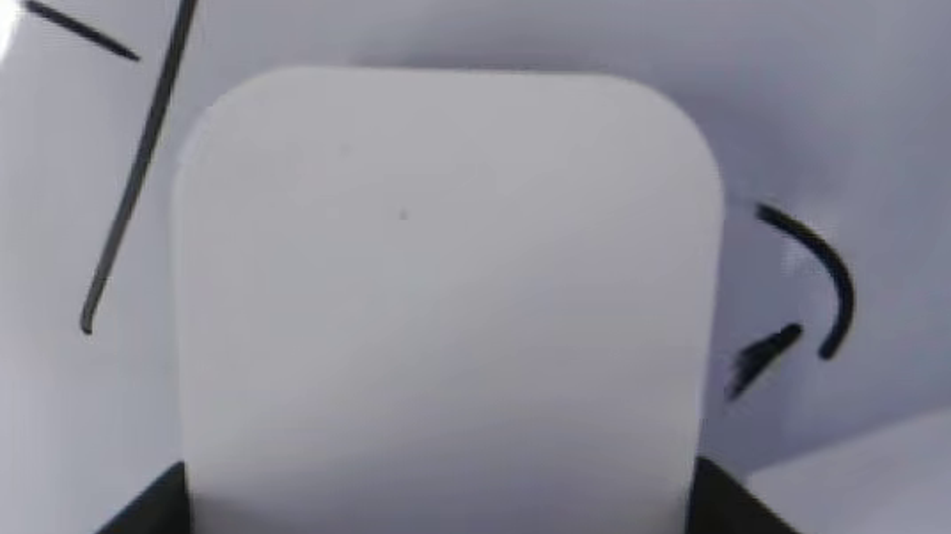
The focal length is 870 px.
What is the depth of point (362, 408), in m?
0.103
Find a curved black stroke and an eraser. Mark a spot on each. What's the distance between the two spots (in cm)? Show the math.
Curved black stroke: pixel (843, 288), depth ≈ 14.2 cm
Eraser: pixel (440, 327), depth ≈ 10.1 cm
Difference across the image ≈ 6.5 cm
Depth difference = 14.2 − 10.1 = 4.1 cm
Distance = √(difference across the image² + depth difference²) = √(6.5² + 4.1²) = 7.7 cm
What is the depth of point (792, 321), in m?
0.145
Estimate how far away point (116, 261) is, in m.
0.163
